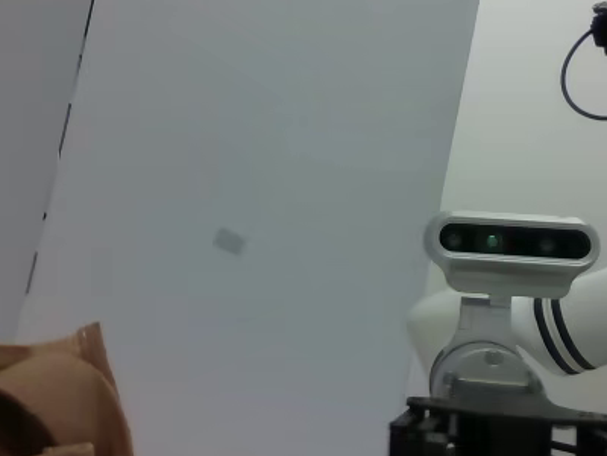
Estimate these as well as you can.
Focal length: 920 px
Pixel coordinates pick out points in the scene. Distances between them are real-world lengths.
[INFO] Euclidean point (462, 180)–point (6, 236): 125.5 cm
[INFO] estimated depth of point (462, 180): 202.4 cm
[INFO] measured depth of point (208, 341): 98.7 cm
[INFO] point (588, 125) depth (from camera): 198.3 cm
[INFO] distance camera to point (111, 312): 100.6 cm
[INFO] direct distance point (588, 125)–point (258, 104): 119.2 cm
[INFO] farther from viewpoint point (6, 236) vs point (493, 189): point (493, 189)
